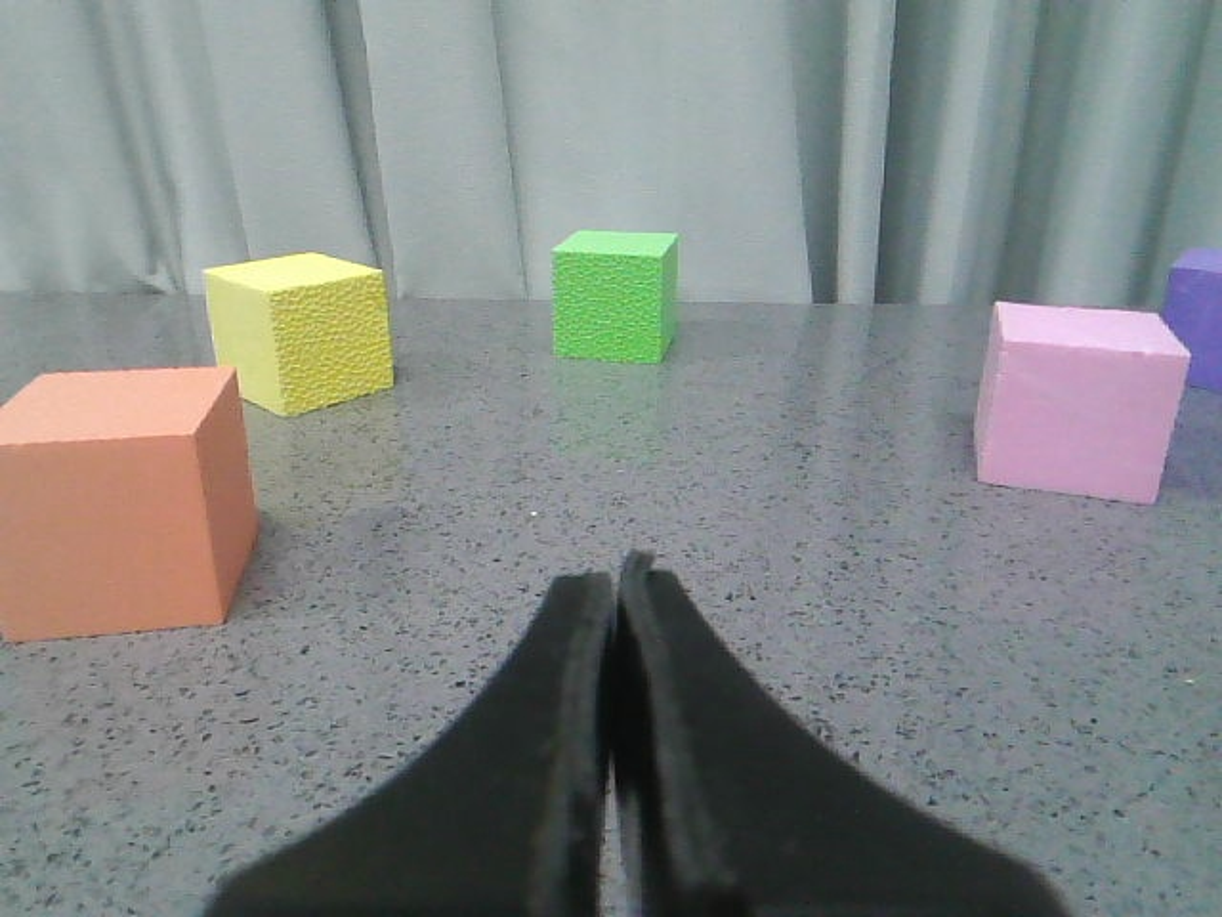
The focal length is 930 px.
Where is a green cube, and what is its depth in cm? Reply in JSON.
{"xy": [615, 295], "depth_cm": 50.3}
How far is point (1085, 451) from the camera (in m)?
0.36
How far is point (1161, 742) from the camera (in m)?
0.24
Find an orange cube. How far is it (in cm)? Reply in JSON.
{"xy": [121, 501], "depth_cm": 26.2}
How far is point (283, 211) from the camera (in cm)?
62.8
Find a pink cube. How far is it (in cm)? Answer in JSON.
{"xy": [1079, 400], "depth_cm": 35.1}
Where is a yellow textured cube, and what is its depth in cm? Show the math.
Position in the image: (302, 331)
Opposite edges: (214, 348), (388, 319)
Apparent size = sqrt((388 - 214)^2 + (348 - 319)^2) = 176 px
Physical size ≈ 8.5 cm
Distance = focal length * physical size / apparent size = 930 * 8.5 / 176 = 44.9 cm
